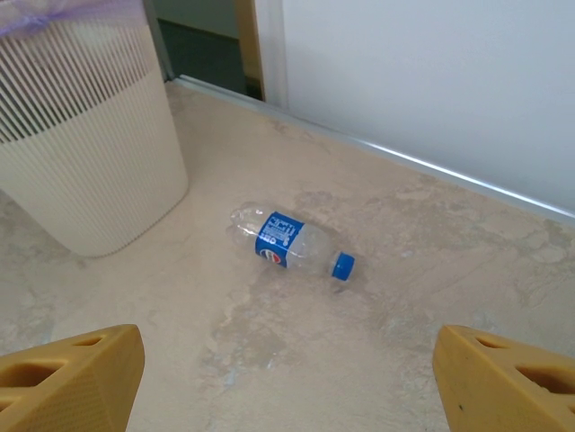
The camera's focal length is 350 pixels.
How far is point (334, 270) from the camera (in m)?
0.403
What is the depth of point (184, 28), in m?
2.994
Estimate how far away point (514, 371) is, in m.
0.067
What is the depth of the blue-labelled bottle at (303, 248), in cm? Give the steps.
Real size ≈ 15.8 cm
Endpoints: (231, 217), (352, 269)
Apparent size = √((352 - 231)² + (269 - 217)²) = 132 px
Distance = focal length × real size / apparent size = 350 × 15.8 / 132 = 41.9 cm
